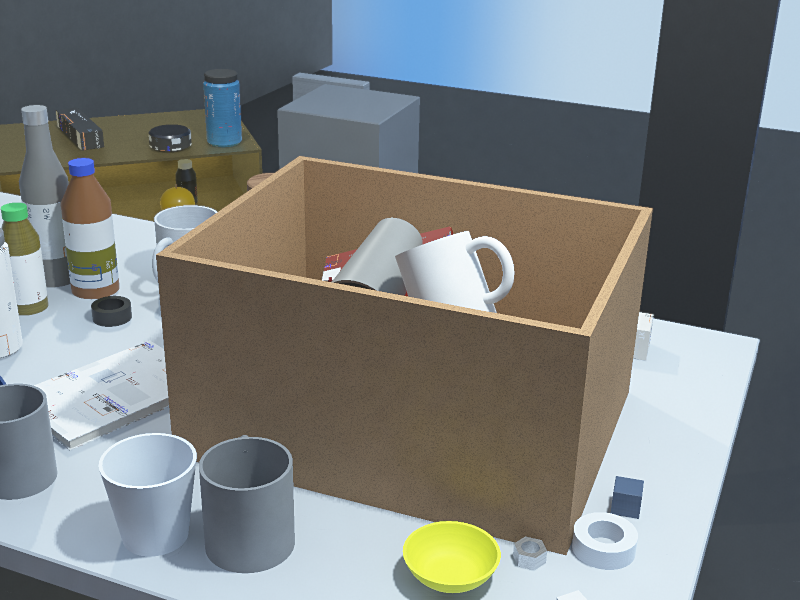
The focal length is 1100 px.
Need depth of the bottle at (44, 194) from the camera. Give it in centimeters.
137.6 cm

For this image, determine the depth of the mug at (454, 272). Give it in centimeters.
95.8 cm

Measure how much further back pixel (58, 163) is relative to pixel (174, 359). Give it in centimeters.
34.5 cm

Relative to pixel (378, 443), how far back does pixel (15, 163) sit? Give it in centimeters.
115.6 cm

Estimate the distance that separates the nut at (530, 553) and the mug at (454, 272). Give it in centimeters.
25.2 cm

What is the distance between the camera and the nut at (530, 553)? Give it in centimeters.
95.1 cm

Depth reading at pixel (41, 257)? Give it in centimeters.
135.4 cm

